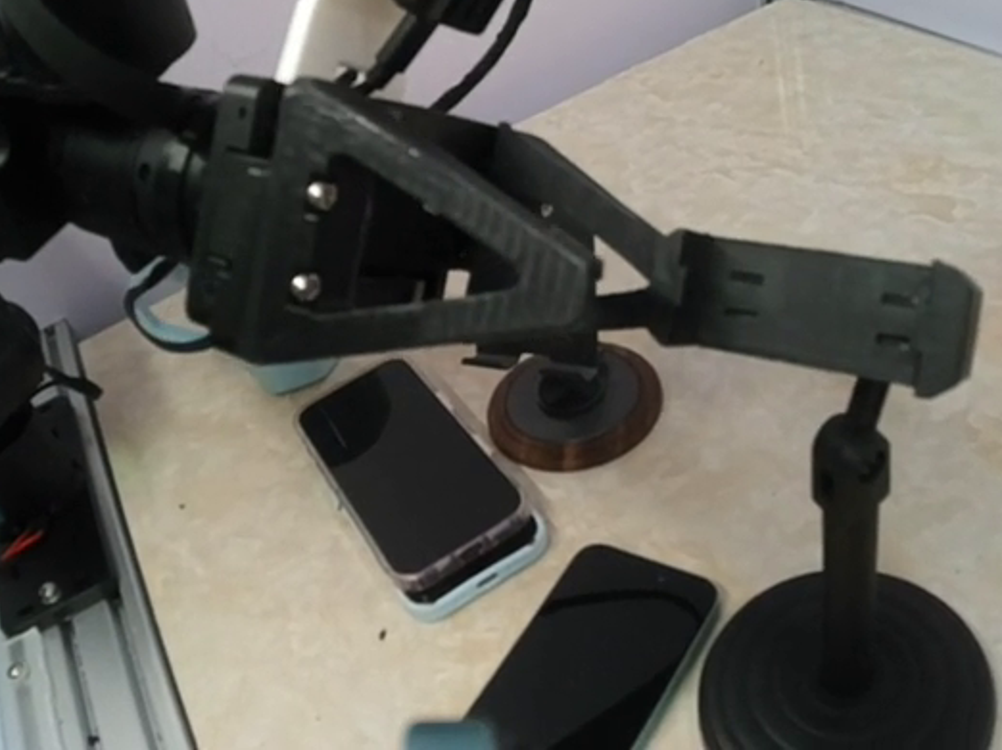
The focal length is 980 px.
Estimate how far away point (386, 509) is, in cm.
46.3
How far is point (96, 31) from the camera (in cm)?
26.0
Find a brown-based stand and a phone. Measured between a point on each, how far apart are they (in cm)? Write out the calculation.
Brown-based stand: at (557, 419), depth ≈ 49.8 cm
Phone: at (590, 672), depth ≈ 37.8 cm
Gap in the image plane ≈ 8.8 cm
Depth gap = 49.8 - 37.8 = 12.0 cm
Straight-line distance = √(gap in the image plane² + depth gap²) = √(8.8² + 12.0²) = 14.9 cm
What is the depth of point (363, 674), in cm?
41.7
